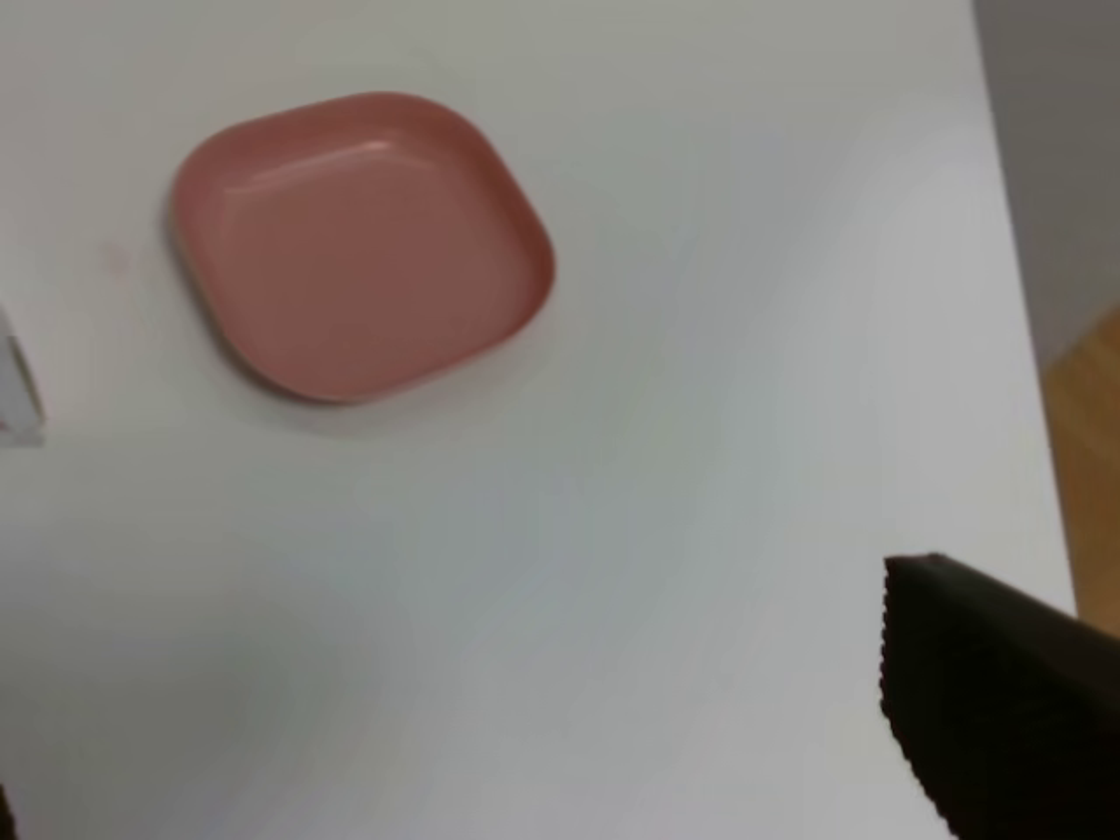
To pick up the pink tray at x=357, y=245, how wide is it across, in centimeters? 14.1 centimeters
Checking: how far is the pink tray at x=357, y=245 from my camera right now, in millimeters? 444 millimeters
